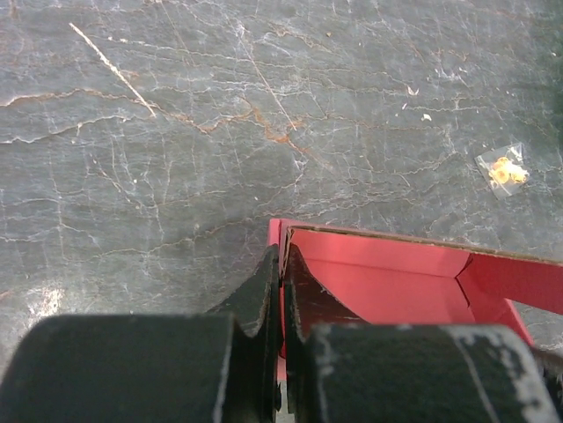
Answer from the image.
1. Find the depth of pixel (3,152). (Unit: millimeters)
About 168 mm.
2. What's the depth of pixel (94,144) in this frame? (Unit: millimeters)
About 184 mm.
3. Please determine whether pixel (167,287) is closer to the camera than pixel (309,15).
Yep.
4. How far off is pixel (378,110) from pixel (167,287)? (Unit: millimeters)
About 196 mm.
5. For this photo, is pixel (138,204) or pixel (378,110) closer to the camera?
Pixel (138,204).
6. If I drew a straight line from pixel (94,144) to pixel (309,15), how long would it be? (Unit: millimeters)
About 182 mm.
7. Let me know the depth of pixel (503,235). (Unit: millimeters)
About 285 mm.
